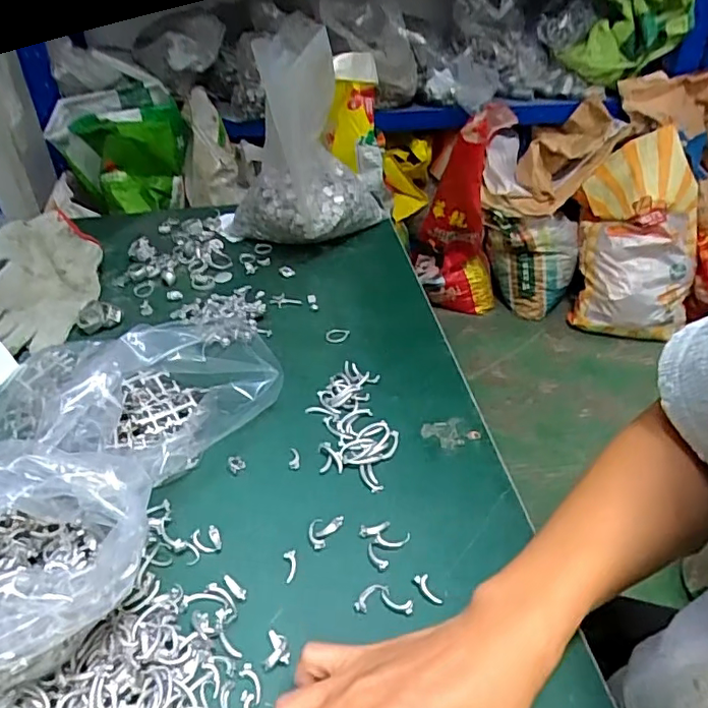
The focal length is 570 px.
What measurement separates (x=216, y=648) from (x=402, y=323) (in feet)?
1.13

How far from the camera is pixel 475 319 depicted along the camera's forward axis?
1879 mm

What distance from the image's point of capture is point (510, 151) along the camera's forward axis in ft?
5.83

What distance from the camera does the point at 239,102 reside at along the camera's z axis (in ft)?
5.07

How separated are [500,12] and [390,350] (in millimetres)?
1405

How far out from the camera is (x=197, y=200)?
1.40 m

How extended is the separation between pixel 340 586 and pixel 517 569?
0.11 m

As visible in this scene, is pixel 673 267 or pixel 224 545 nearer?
pixel 224 545

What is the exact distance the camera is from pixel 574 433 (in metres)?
1.39

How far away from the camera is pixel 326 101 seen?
0.58 metres

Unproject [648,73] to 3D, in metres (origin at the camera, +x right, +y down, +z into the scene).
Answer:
(0.876, -0.834, 1.703)

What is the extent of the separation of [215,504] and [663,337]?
5.434ft

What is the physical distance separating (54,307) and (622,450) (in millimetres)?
523

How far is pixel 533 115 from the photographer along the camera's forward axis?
1821 millimetres

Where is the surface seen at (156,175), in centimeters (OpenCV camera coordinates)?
(-49.2, -44.4, 142.3)

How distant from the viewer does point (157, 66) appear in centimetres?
145.9

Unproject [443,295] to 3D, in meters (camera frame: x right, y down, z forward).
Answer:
(0.288, -0.190, 1.855)

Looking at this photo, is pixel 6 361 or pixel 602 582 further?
pixel 6 361

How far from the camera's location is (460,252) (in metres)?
1.76

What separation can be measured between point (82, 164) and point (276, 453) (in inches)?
50.56

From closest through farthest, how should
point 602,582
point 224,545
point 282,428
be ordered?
1. point 602,582
2. point 224,545
3. point 282,428

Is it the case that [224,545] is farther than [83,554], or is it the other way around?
[224,545]

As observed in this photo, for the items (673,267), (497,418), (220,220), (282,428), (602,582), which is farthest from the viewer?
(673,267)
